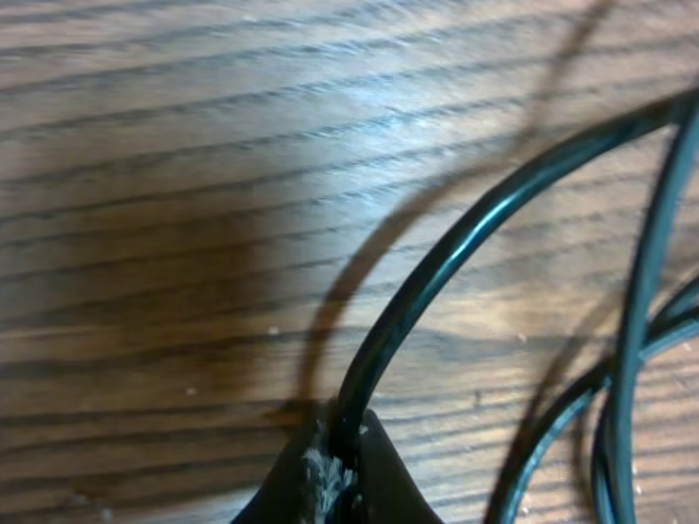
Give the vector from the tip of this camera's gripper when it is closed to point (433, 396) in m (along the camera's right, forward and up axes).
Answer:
(0.019, 0.007, 0.005)

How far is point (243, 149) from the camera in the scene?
0.089 metres

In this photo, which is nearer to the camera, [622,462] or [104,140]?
[104,140]

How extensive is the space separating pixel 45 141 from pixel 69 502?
0.067m

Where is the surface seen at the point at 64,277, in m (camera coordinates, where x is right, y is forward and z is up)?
(-0.051, 0.084, -0.003)

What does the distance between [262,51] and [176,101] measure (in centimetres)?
1.8

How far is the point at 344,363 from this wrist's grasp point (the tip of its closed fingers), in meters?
0.013

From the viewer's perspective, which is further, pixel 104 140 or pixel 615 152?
pixel 615 152

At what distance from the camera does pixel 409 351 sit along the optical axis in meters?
0.100

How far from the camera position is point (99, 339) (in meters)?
0.087

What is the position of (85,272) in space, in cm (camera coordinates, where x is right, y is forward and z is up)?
(-4.8, 8.5, -0.2)

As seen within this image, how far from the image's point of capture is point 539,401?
0.108 meters

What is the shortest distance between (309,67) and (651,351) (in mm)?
102

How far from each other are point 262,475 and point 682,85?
0.126m

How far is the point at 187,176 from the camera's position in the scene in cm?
8.7

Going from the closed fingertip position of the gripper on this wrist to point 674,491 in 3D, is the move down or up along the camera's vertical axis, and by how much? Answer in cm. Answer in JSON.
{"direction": "down", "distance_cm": 2.5}

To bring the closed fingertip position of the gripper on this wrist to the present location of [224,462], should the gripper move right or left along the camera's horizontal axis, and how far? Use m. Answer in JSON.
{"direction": "left", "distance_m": 0.024}

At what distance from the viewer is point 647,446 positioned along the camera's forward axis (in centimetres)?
11.7

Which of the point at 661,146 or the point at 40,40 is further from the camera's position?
the point at 661,146

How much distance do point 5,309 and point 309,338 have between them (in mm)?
55

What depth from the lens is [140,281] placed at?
8.7 cm

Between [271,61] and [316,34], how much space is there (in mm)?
10

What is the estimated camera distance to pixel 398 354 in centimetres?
9.9

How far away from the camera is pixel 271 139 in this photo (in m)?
0.089

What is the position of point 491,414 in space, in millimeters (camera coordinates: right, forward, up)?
(32, 106, -34)
